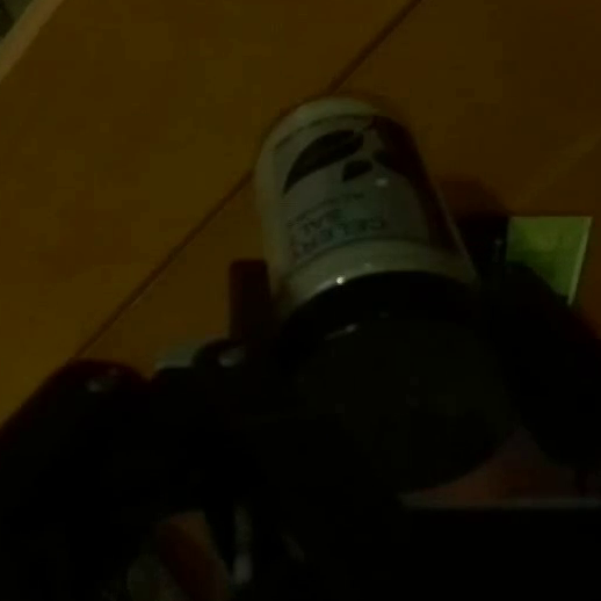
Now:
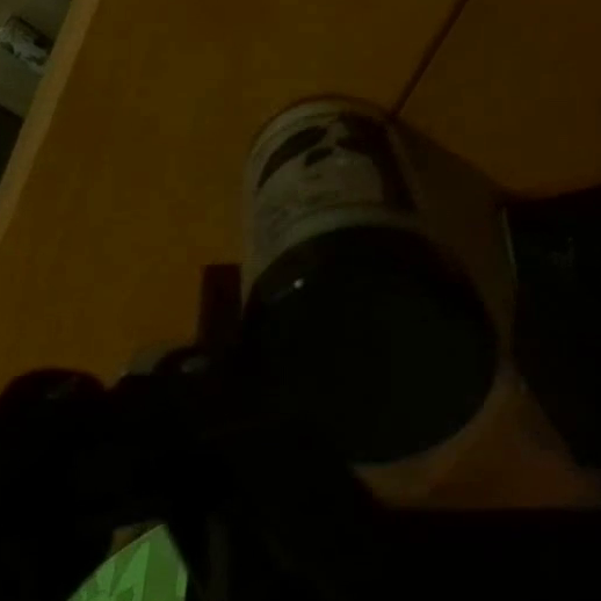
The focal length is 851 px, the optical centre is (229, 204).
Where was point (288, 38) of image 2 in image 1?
[230, 41]
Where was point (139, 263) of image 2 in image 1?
[61, 198]
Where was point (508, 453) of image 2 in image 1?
hidden
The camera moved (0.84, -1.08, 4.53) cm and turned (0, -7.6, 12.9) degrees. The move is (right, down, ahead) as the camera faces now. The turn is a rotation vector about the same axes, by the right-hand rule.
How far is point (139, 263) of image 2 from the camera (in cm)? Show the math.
Match in image 1: (61, 198)
Lens distortion: small
With the camera's turn undone = (61, 198) rotated by (0, 7.6, -12.9) degrees = (178, 223)
Shift in y = 223 - 263 = -40 px
Pixels from centre = 223 - 204 = 19 px
Depth = (focal length * move down - pixels from centre * move ahead) / shift = (851 * (-1.08) - 19 * 4.53) / (-40) = (-919.08 - 86.07) / (-40) = -1005.15 / (-40) = 25.1 cm
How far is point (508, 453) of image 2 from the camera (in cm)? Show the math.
Match in image 1: hidden, so can't triangulate
Estimated depth ~ 28.0 cm
